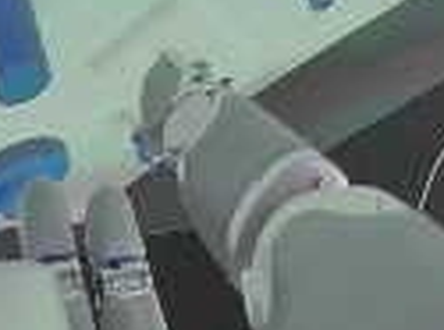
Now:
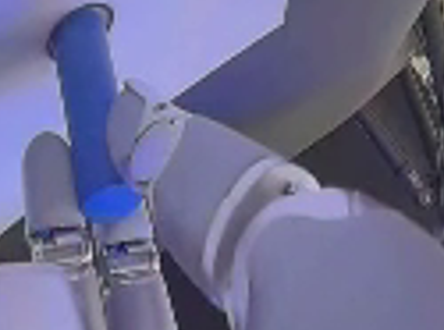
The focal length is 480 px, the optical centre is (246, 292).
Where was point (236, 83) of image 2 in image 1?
out of view
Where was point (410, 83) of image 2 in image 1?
out of view
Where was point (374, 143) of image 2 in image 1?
out of view
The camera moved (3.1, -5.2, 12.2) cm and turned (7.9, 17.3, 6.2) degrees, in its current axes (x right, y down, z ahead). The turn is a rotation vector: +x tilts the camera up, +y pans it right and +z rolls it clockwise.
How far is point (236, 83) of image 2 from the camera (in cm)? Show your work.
In image 1: out of view, so can't triangulate
Depth by eye ≈ 27.6 cm
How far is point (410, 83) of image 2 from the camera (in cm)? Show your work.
In image 1: out of view, so can't triangulate
Depth by eye ≈ 71.4 cm
